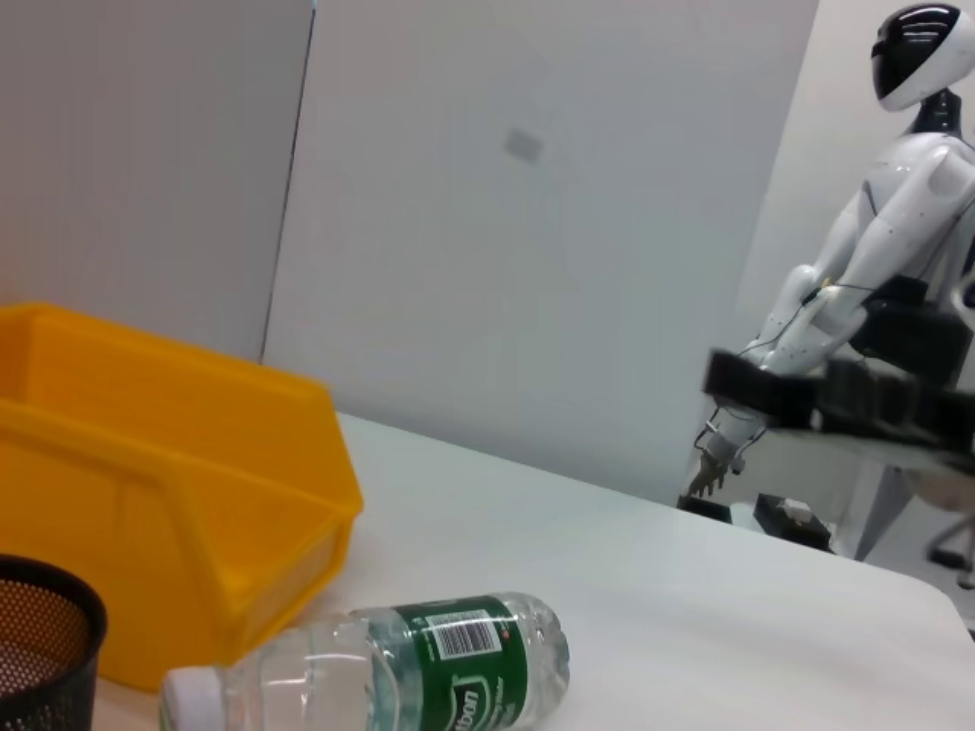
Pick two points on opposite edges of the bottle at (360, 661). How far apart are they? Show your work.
True size ≈ 14.9 cm
Edges: (241, 661), (567, 661)
Size in the image = 567 - 241 = 326 px
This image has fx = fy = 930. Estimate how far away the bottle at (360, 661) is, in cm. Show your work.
Depth = focal length * true size / size in the image = 930 * 14.9 / 326 = 42.5 cm
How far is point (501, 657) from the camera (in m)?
0.409
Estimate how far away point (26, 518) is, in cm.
40.0
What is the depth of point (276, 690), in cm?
37.4
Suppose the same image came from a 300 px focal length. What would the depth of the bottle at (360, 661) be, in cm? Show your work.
Depth = focal length * true size / size in the image = 300 * 14.9 / 326 = 13.7 cm
